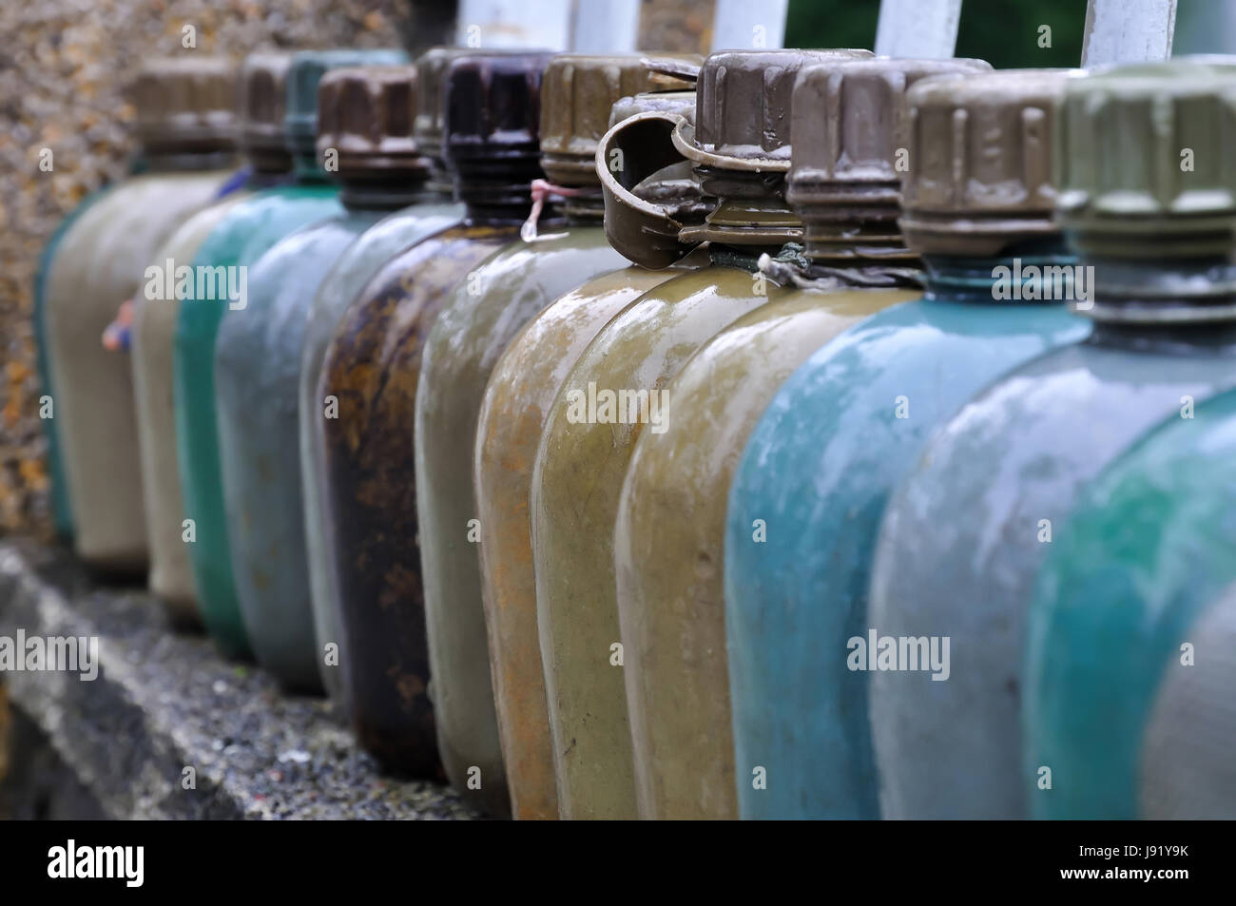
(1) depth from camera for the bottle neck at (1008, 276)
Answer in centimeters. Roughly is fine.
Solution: About 59 cm.
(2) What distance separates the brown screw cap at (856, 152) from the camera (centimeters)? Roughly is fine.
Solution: About 62 cm.
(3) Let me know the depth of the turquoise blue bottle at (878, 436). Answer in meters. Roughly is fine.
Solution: About 0.58 m.
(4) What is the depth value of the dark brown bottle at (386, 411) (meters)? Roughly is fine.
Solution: About 0.80 m.
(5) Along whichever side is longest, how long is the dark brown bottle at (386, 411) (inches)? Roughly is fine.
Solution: About 8 in.
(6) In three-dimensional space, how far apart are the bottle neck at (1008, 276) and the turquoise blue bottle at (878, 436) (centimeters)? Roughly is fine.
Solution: About 5 cm.
